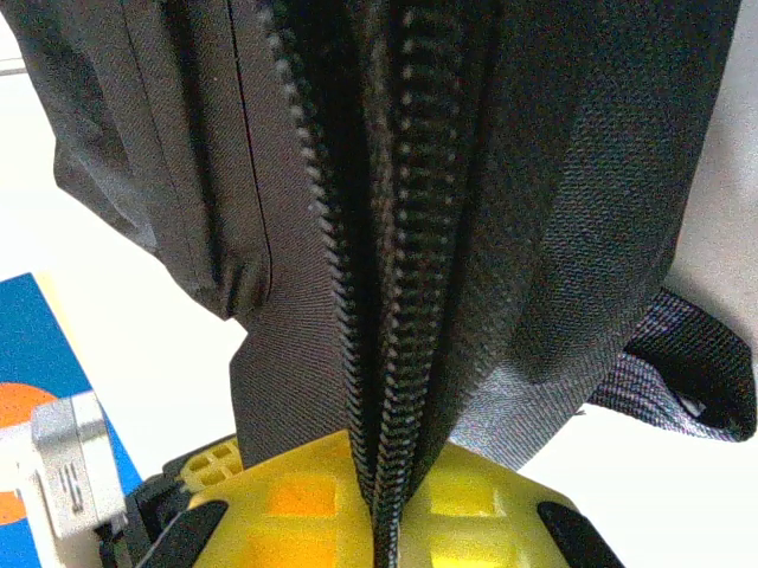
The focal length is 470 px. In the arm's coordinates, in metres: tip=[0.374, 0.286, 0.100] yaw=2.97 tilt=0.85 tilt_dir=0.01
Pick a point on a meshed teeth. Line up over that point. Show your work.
Meshed teeth: pixel (385, 521)
Spot straight below the gripper: (514, 350)
Offset right in the image ≈ 0.016 m (as if seen from straight overhead; perspective puts the point's pixel left of the landing spot)
Offset up in the image ≈ 0.013 m (as if seen from straight overhead; perspective puts the point's pixel below the landing spot)
Image right, in the arm's axes = (cos(yaw), sin(yaw)) = (cos(2.97), sin(2.97)) = (-0.985, 0.171)
Image up, in the arm's axes = (-sin(yaw), cos(yaw)) = (-0.171, -0.985)
Move = offset right · image right + offset up · image up = 0.016 · (-0.985, 0.171) + 0.013 · (-0.171, -0.985) = (-0.018, -0.010) m
Target = tip + move = (0.374, 0.286) + (-0.018, -0.010) = (0.356, 0.276) m
Distance to move = √((-0.018)² + (-0.010)²) = 0.021 m
Already lined up (within 0.02 m)? 0.021 ≥ 0.02, so no
